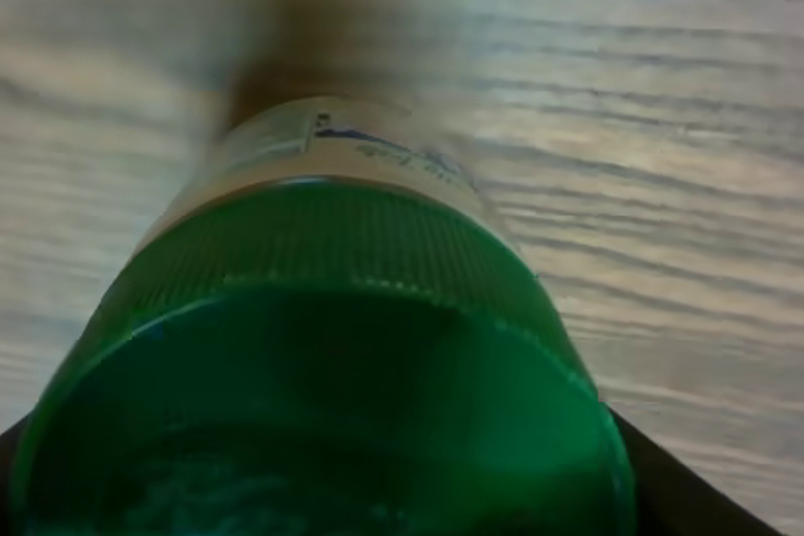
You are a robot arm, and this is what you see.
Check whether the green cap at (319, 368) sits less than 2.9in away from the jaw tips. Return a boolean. True
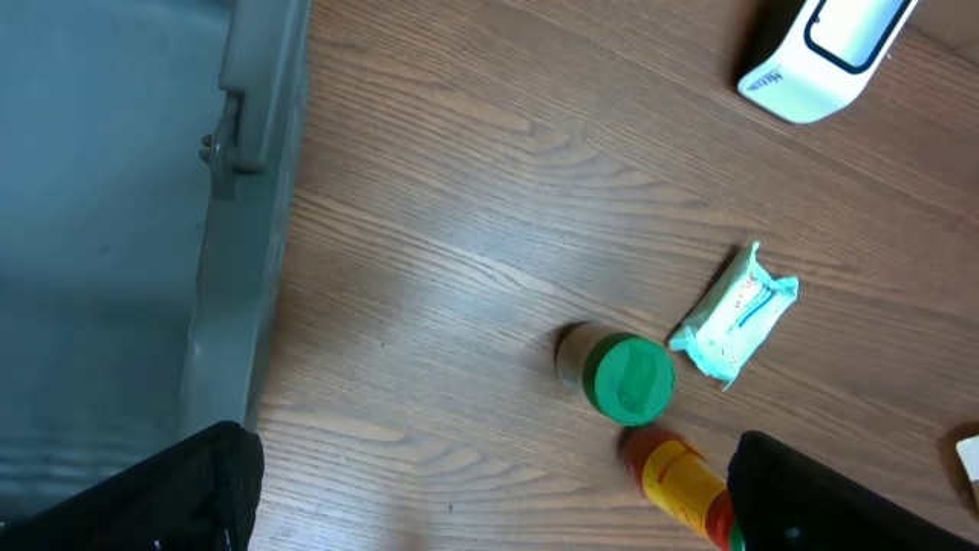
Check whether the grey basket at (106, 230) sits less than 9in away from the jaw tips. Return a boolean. False
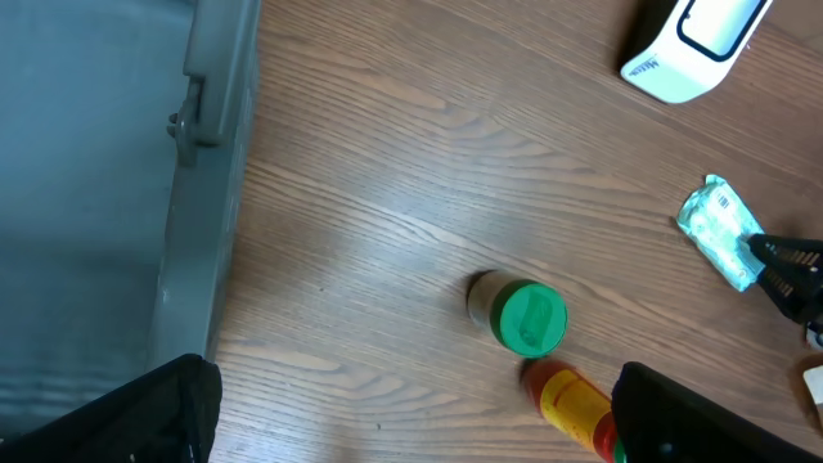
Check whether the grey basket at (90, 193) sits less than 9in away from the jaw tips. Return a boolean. False
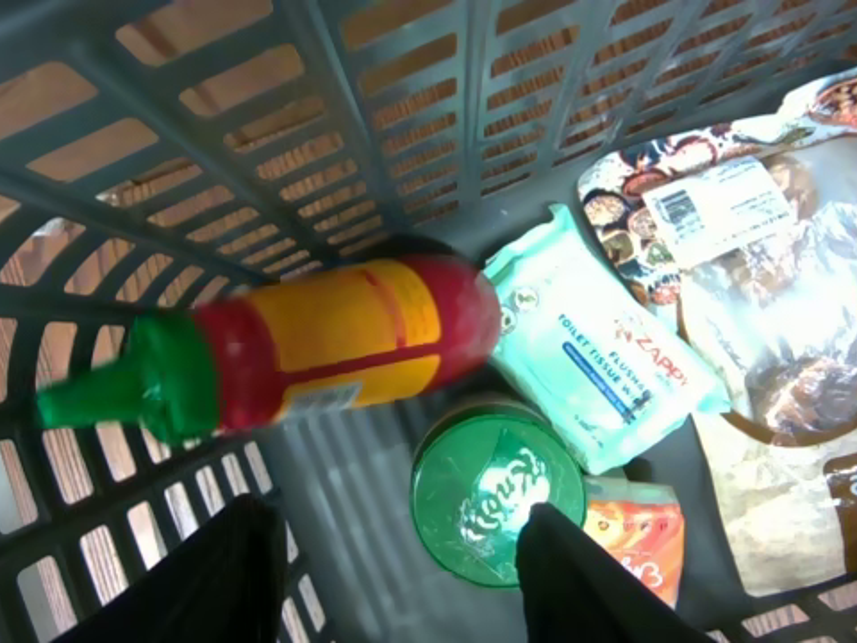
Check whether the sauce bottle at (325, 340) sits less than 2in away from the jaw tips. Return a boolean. False
